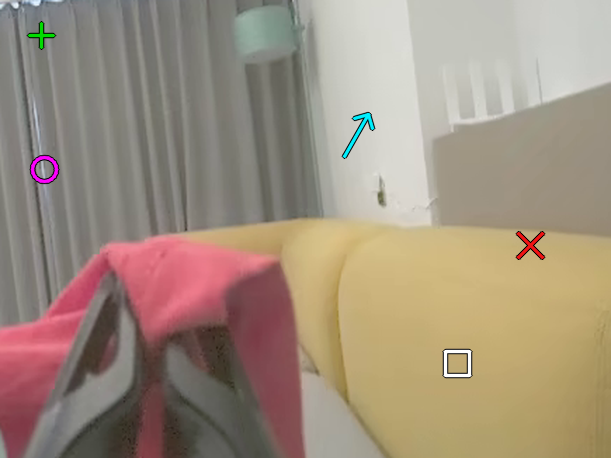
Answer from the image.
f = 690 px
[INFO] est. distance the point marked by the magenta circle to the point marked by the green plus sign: 0.76 metres
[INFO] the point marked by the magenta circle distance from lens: 3.73 metres
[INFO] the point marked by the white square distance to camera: 0.90 metres
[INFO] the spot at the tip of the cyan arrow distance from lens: 2.57 metres
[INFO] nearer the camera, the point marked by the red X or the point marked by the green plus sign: the point marked by the red X
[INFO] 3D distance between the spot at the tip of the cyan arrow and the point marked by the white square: 1.76 metres
